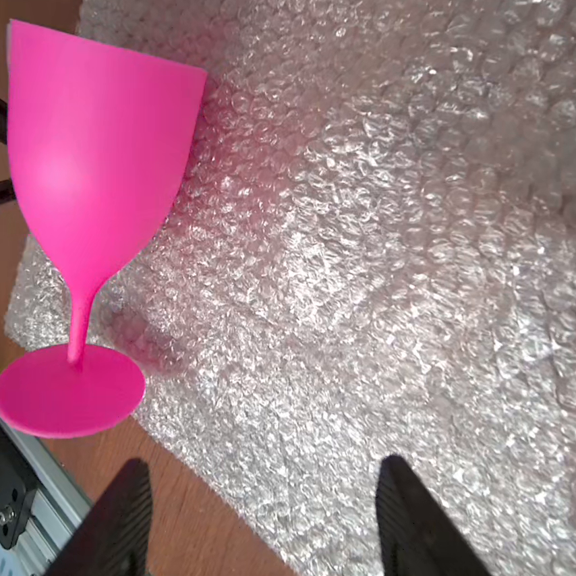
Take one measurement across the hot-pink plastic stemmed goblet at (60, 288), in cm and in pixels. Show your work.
Physical size ≈ 16.3 cm
Edges: (32, 434), (109, 46)
Size in the image = √((109 − 32)² + (434 − 46)²) = 396 px
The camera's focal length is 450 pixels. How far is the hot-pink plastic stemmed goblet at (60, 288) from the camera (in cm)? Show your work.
Distance = focal length × physical size / size in the image = 450 × 16.3 / 396 = 18.5 cm
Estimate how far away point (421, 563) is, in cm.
7.2
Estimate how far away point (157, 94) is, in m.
0.18
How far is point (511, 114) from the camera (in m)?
0.16
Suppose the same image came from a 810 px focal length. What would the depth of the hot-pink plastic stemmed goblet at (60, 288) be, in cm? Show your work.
Distance = focal length × physical size / size in the image = 810 × 16.3 / 396 = 33.3 cm
